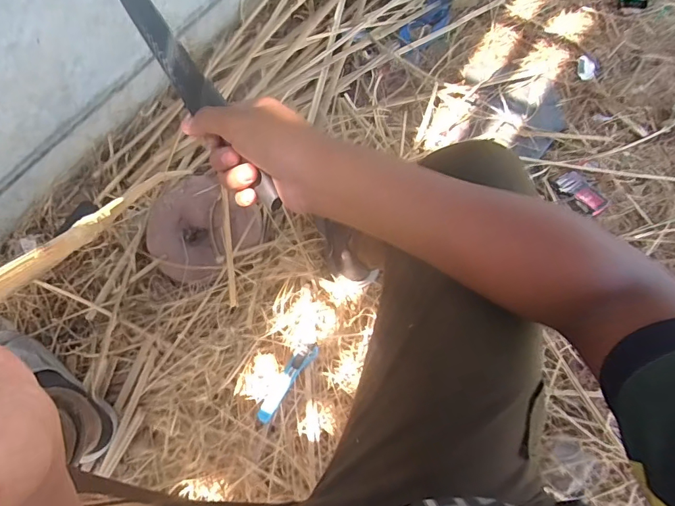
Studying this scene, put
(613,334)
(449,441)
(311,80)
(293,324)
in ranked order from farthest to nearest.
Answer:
(311,80), (293,324), (449,441), (613,334)

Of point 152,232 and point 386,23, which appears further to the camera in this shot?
point 386,23

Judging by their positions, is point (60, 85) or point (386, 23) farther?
point (386, 23)

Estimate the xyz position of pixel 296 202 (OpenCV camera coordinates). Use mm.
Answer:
(-32, -38, 324)

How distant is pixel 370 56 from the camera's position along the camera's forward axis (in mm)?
1046

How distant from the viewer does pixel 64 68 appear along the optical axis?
75.3 cm

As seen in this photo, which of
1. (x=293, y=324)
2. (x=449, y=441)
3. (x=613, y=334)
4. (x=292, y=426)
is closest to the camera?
(x=613, y=334)

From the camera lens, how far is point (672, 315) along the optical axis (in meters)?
0.292

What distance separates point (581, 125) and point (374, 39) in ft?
1.658

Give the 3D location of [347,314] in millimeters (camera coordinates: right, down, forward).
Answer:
(13, 110, 788)

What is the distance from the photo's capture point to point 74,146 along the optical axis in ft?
2.811

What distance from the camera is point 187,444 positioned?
71.3cm

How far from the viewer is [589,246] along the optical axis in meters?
0.312

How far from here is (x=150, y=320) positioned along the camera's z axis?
778mm

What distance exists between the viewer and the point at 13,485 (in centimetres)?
12.7

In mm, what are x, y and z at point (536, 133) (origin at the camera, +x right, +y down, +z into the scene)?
(415, -253, 945)

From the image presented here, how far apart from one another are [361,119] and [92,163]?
59.1 centimetres

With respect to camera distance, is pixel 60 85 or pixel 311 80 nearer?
pixel 60 85

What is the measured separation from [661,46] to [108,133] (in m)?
1.270

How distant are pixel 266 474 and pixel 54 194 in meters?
0.705

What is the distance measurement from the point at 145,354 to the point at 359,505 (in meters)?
0.534

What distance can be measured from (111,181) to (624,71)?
1.164m

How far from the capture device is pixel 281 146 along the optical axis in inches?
11.63
